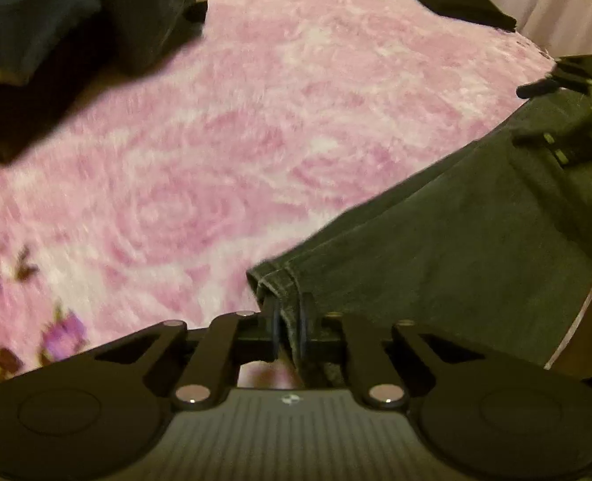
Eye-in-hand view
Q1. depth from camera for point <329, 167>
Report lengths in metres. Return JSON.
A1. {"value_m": 0.282}

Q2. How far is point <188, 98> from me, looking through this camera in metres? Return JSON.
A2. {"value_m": 0.310}

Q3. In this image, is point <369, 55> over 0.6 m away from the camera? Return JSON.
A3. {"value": false}

